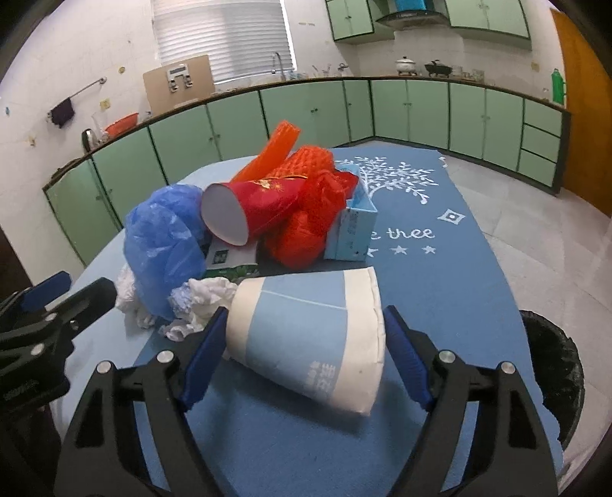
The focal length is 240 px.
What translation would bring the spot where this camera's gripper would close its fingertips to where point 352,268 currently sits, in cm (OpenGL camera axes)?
(3.4, 2.2, -5.4)

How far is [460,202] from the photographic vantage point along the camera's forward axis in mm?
233

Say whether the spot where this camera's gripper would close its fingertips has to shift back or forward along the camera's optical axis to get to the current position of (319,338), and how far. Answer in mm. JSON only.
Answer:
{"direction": "back", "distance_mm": 34}

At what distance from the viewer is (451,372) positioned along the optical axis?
0.060 metres

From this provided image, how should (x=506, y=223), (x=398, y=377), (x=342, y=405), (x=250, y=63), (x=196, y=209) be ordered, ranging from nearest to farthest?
(x=342, y=405)
(x=398, y=377)
(x=196, y=209)
(x=506, y=223)
(x=250, y=63)

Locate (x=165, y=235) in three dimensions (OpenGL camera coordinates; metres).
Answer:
(-0.089, 0.010, -0.128)

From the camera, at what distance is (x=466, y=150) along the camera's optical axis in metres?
1.627

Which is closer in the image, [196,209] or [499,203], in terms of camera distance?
[196,209]

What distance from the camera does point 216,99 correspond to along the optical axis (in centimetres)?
129.9

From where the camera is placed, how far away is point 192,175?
0.501 meters

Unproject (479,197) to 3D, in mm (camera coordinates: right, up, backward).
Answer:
(1084, 335, -1163)

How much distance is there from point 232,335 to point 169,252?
6.9 cm

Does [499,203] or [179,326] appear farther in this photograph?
[499,203]

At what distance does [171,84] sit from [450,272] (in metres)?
1.947

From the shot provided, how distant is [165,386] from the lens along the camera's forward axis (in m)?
0.054

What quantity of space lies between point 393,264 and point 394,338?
0.094 meters

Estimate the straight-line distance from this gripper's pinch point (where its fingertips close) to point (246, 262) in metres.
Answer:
0.068

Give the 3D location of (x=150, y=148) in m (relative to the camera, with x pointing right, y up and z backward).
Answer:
(-1.017, 0.662, -1.157)

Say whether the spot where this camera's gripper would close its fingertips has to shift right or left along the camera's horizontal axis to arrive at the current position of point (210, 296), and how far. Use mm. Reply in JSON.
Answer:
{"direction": "left", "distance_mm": 58}

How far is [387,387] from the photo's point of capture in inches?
4.18

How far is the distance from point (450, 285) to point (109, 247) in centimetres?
47.3

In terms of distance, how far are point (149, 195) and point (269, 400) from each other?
1625 millimetres

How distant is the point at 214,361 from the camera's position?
88 millimetres

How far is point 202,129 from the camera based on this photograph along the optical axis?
1.346 meters

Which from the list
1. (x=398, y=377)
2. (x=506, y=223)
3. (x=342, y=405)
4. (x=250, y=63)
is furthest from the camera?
(x=250, y=63)

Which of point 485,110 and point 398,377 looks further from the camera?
point 485,110

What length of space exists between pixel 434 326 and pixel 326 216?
0.340 feet
